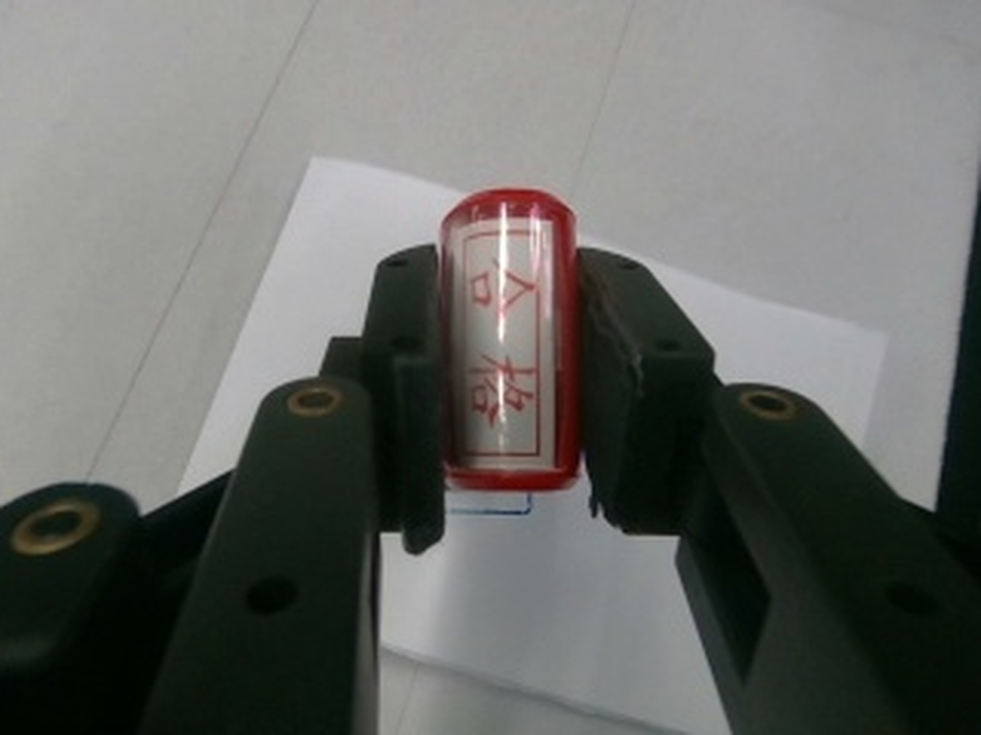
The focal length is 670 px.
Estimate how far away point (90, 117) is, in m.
0.19
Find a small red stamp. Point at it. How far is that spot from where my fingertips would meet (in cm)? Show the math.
Where the fingertips would meet: pixel (489, 339), depth ≈ 10.8 cm
Small red stamp: pixel (507, 350), depth ≈ 10.2 cm
Ahead = object depth - fingertip depth = 10.2 - 10.8 = -0.6 cm
Right of the fingertips ≈ 0.3 cm
Down from the fingertips ≈ 0.2 cm
Straight-line distance = √(ahead² + right² + down²) = √((-0.6)² + 0.3² + 0.2²) = 0.7 cm
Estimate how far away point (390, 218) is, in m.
0.18
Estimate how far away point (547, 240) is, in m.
0.10
